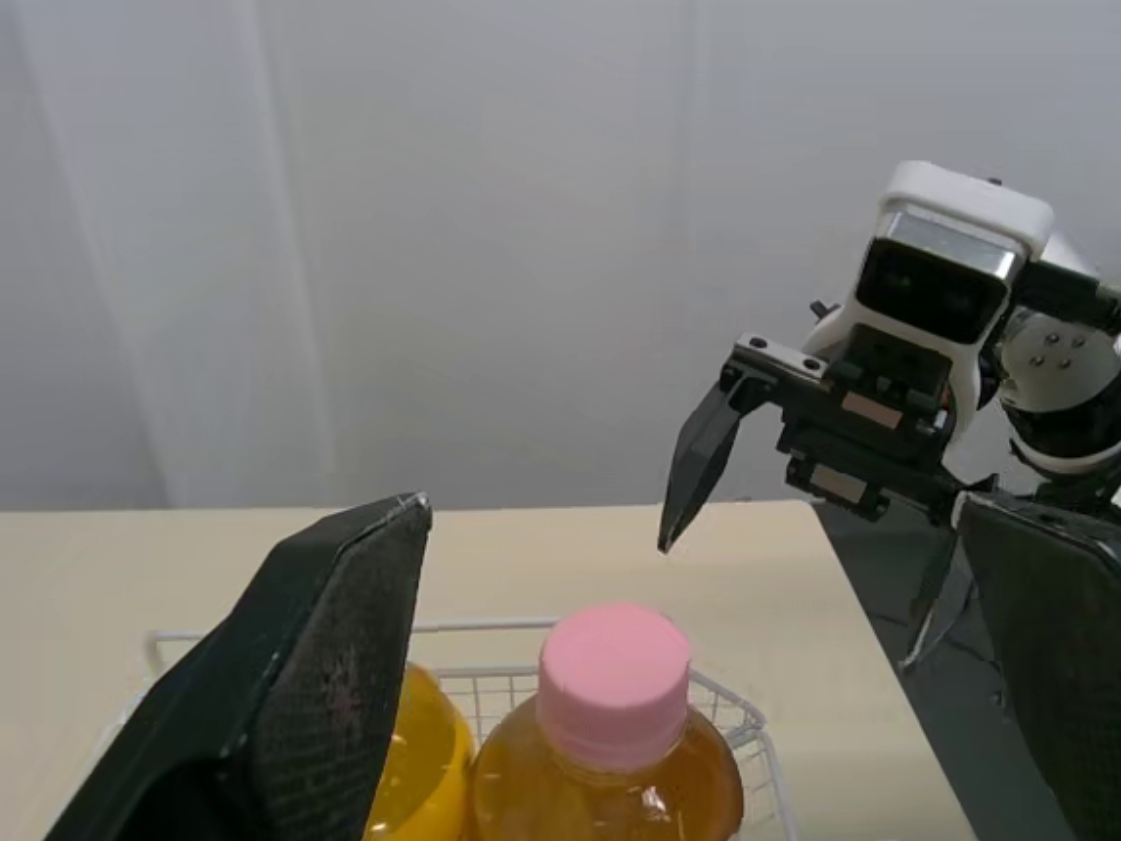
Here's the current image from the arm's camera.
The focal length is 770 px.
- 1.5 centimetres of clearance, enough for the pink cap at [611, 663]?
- No
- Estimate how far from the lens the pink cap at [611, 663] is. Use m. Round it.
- Around 0.16 metres.
